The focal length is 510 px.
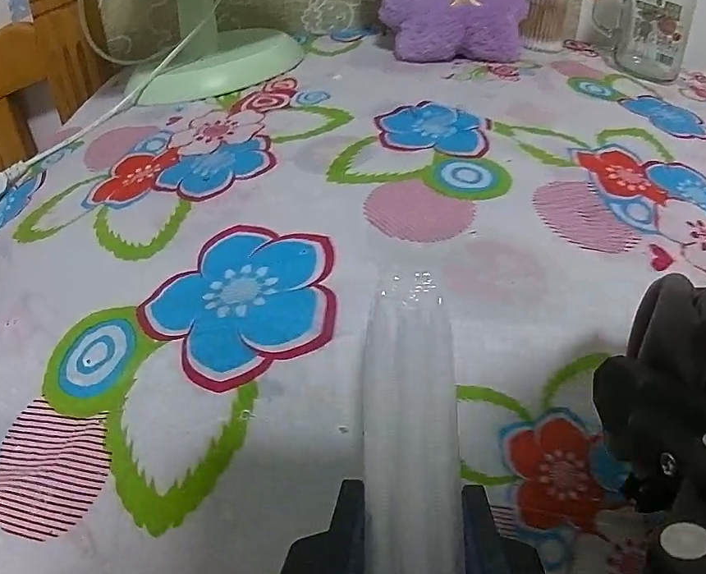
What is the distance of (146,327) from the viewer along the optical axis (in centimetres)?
19.9

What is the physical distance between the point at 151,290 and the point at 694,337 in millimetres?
207

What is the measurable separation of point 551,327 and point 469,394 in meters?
0.048

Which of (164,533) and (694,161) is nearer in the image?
(164,533)

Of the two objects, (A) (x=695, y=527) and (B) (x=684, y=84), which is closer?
(A) (x=695, y=527)

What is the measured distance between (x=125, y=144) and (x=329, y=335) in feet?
0.842

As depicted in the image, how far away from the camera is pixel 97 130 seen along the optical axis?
37.5 cm

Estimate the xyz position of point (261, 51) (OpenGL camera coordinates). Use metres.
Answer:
(-0.086, 0.215, -0.419)

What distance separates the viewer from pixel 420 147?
0.972ft

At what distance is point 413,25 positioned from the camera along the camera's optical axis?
411mm

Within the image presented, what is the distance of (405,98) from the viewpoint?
360 millimetres

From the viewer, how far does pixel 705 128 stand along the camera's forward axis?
0.347 metres

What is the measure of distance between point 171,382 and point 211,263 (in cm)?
6.7

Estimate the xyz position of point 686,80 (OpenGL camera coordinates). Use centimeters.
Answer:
(37.4, 26.1, -46.1)

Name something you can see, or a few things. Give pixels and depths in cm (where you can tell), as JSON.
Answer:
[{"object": "floral tablecloth", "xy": [73, 532], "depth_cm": 13.3}, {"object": "clear plastic sleeve", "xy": [408, 450]}]

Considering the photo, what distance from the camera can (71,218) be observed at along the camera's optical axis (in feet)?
0.893

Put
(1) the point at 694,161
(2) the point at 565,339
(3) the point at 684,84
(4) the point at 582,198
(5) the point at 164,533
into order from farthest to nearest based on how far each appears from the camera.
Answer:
(3) the point at 684,84, (1) the point at 694,161, (4) the point at 582,198, (2) the point at 565,339, (5) the point at 164,533

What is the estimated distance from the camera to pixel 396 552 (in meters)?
0.099
